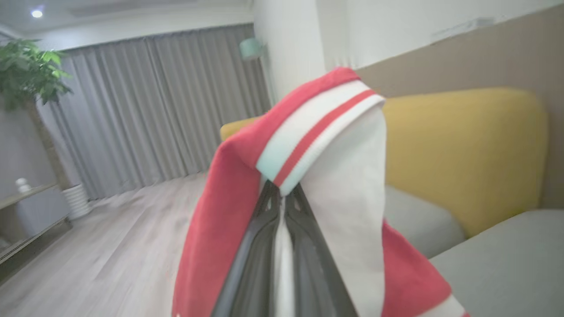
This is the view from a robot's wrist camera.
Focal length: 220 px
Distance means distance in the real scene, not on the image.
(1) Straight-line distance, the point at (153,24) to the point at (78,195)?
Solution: ~2.47 m.
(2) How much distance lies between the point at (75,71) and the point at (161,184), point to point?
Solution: ~1.92 m.
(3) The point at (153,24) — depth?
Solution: ~2.93 m.
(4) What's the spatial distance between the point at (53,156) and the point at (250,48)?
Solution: ~2.70 m.
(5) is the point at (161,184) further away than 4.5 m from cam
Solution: No.
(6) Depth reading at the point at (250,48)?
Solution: ~2.88 m.
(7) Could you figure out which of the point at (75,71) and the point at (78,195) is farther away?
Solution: The point at (75,71).
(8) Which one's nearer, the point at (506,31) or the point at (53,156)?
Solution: The point at (506,31).
